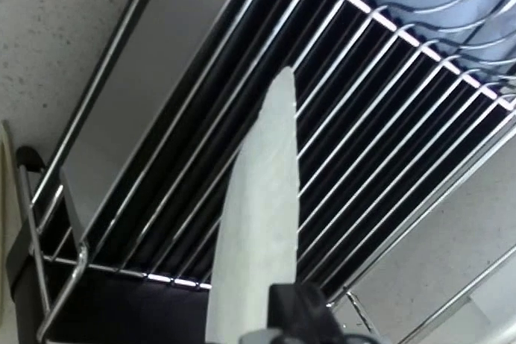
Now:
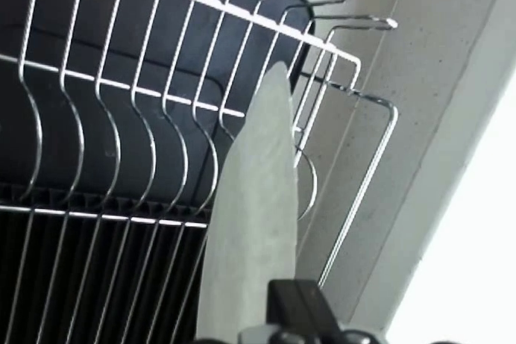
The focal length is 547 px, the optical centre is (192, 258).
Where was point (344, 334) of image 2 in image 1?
on the gripper
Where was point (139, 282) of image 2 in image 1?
[383, 129]
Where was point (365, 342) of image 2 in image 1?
on the gripper
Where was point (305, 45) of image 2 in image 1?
out of view
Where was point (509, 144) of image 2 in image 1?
out of view
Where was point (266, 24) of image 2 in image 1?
out of view
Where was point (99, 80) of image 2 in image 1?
out of view
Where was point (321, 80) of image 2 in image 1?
out of view
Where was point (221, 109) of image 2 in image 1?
out of view
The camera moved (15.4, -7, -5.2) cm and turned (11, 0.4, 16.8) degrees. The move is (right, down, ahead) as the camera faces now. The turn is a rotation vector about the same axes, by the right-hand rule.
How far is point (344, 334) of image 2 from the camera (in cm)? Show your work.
In image 1: it moves with the camera, so can't triangulate
Depth by eye ≈ 13.2 cm
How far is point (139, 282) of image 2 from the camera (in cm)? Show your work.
In image 1: (383, 129)
Lens distortion: small
Corrected for the turn = (383, 129) rotated by (-11, -0.4, -16.8) degrees = (343, 188)
Parallax in x = 343 − 139 = 204 px
Pixels from centre = 343 − 192 = 151 px
Depth = (focal length × move right − pixels from centre × move ahead) ÷ parallax = (547 × 15.4 − 151 × (-5.2)) ÷ 204 = (8423.8 − (-785.2)) ÷ 204 = 9209 ÷ 204 = 45.1 cm
